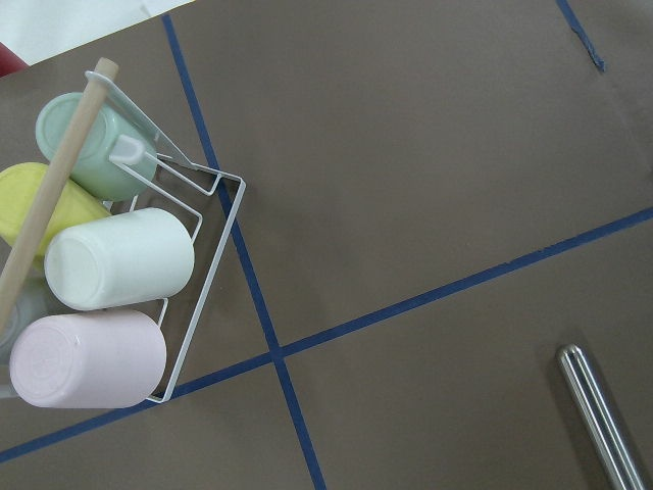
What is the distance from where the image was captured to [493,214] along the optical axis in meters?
0.456

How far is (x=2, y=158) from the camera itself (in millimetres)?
517

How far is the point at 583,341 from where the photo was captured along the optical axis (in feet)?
1.392

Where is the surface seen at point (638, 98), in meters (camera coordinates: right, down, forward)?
(0.307, -0.147, 0.466)

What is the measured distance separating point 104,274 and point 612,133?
469 millimetres

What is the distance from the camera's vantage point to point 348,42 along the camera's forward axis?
0.508m

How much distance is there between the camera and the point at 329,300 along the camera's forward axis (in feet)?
1.487

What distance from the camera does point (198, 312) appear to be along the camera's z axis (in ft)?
1.511

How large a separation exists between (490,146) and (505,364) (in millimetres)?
210

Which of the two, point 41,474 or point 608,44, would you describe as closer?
point 41,474

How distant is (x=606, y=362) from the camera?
1.374ft

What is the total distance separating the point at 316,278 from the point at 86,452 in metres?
0.271

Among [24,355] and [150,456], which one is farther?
[150,456]

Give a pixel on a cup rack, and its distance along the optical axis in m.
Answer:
[211,271], 0.468 m

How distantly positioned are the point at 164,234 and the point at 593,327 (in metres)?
0.378

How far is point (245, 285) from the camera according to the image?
1.521 ft

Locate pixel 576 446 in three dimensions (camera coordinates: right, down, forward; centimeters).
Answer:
(21.5, 17.1, 40.7)

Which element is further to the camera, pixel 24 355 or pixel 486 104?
pixel 486 104
